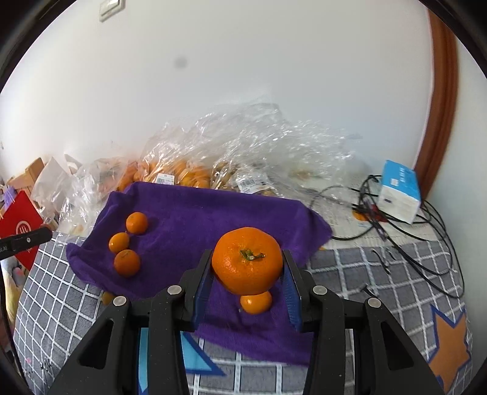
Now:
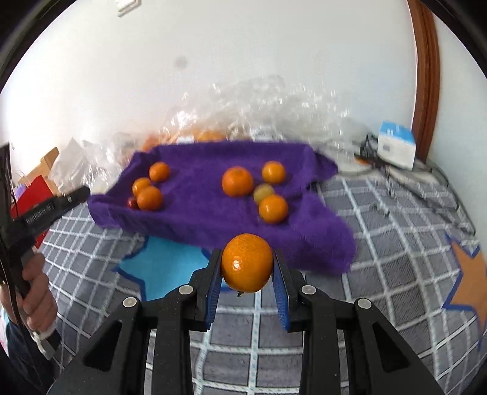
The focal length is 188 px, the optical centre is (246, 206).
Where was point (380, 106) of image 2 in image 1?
[384, 142]
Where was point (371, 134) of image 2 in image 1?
[371, 175]
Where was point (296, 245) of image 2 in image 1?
[275, 350]
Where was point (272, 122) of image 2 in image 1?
[263, 165]
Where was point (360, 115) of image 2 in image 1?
[362, 152]
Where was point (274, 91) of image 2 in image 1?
[267, 124]
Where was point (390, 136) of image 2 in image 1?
[394, 187]
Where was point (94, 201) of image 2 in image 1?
[72, 254]
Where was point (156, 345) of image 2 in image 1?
on the gripper
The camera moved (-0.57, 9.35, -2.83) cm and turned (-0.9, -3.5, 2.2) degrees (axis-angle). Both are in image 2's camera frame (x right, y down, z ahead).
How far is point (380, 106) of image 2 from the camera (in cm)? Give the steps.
In image 1: (384, 142)
Lens distortion: too large to triangulate
Estimated depth ≈ 35.2 cm
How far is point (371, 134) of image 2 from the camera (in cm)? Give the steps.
In image 1: (371, 175)
Lens distortion: too large to triangulate
Estimated depth ≈ 39.0 cm
